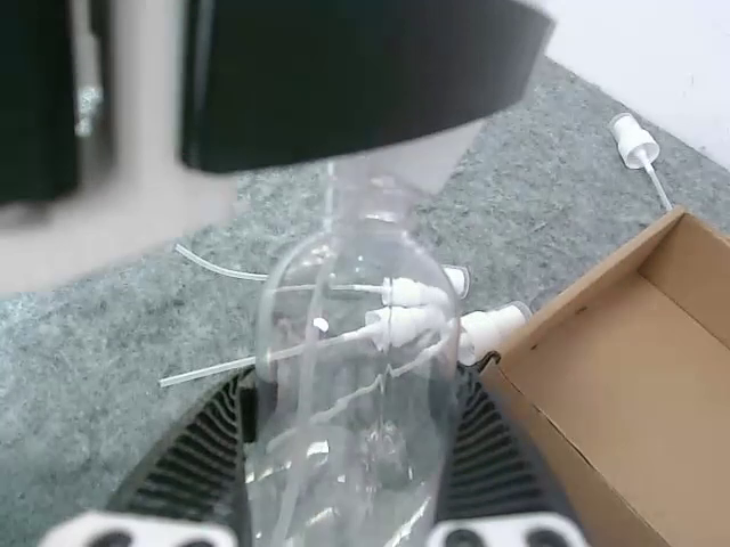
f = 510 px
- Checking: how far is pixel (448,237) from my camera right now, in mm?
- 317 mm
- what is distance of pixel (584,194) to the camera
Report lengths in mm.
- 356 mm
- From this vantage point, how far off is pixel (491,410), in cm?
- 10.7 cm
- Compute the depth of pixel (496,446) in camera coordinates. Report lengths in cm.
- 9.7 cm
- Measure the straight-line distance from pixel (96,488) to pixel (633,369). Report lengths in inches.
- 10.2 in
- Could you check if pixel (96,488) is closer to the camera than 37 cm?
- yes
